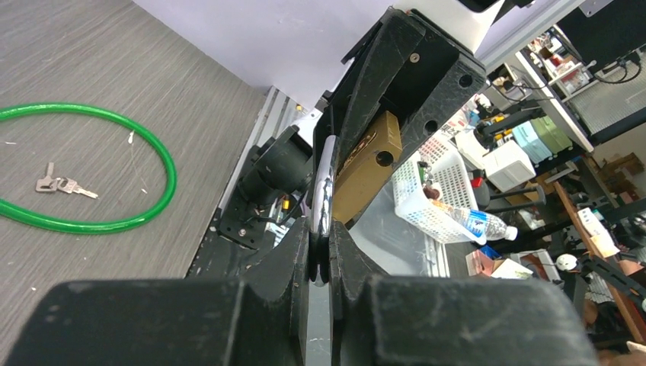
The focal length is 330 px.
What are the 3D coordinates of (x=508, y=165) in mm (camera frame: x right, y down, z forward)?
(2190, -214, 3866)

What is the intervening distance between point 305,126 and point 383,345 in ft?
1.493

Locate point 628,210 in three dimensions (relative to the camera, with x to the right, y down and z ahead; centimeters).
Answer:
(246.0, 21.0, 262.8)

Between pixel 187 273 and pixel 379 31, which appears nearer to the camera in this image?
pixel 379 31

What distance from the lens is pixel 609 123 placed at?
143.24 inches

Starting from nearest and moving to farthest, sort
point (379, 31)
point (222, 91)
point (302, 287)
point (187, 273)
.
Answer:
point (302, 287), point (379, 31), point (187, 273), point (222, 91)

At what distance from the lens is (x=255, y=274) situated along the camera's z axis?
0.267 feet

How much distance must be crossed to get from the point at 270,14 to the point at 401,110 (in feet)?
1.705

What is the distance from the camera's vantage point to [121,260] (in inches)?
14.92

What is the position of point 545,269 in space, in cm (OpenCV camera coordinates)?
(219.2, 84.2, 320.9)

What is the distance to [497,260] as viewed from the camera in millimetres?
2594

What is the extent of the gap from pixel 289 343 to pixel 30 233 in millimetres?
403

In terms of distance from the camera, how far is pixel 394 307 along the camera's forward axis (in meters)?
0.033

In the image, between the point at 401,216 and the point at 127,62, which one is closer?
the point at 127,62

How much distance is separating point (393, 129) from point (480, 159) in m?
1.264

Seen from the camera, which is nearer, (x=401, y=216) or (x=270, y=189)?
(x=270, y=189)

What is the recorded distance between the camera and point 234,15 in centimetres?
63.8

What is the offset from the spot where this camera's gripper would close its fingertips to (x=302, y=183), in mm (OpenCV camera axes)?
(-26, -19, 309)

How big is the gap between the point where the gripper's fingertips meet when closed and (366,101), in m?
0.084

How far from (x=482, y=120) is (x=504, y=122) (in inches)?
3.23

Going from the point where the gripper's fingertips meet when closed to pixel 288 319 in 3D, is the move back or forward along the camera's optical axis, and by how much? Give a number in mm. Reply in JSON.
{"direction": "back", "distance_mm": 86}

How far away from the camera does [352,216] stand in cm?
18.7

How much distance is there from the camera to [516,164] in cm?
384.1

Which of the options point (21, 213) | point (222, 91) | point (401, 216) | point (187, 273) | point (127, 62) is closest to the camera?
point (21, 213)

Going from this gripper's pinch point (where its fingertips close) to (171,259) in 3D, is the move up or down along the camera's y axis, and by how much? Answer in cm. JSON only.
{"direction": "down", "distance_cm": 7.7}

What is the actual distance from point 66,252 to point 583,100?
5.162m

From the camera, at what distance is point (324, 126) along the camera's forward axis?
0.227 metres
